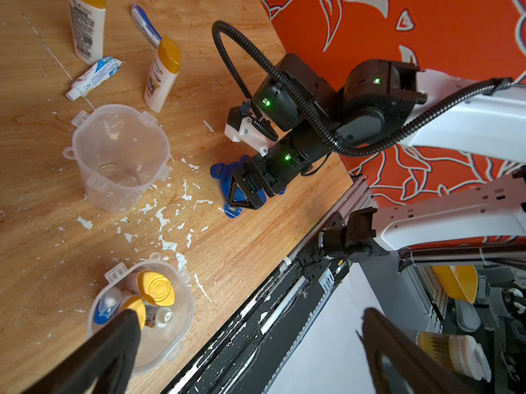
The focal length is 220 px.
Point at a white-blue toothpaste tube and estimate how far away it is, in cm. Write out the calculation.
Pixel: (103, 69)
Edge pixels: (67, 97), (116, 59)
Size in the image = √((116 - 67)² + (97 - 59)²) = 62 px
Physical size ≈ 9.3 cm
Distance = focal length × physical size / size in the image = 220 × 9.3 / 62 = 33.0 cm
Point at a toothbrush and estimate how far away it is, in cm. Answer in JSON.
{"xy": [141, 20], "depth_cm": 40.2}
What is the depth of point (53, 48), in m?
0.324
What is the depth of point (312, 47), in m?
0.685
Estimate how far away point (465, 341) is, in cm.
57.5
